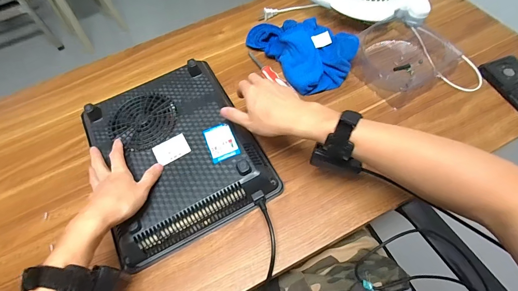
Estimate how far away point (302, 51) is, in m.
0.577
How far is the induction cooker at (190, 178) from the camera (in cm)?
51.5
